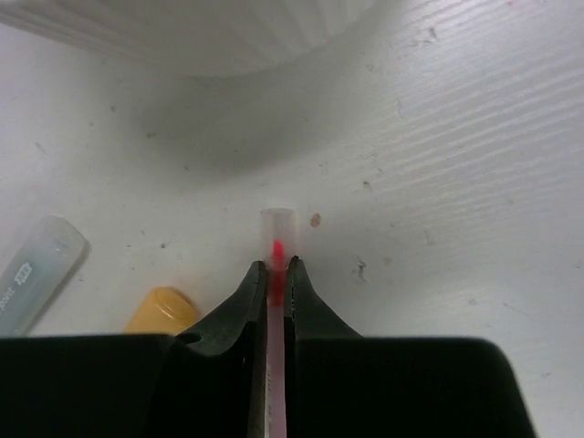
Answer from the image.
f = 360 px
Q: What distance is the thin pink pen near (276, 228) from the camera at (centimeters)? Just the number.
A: 15
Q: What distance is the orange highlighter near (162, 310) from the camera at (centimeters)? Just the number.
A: 15
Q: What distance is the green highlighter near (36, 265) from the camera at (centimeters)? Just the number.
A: 16
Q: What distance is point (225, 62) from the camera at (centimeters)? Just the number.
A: 14
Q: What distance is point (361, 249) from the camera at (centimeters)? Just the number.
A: 14
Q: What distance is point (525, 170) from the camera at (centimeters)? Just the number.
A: 13
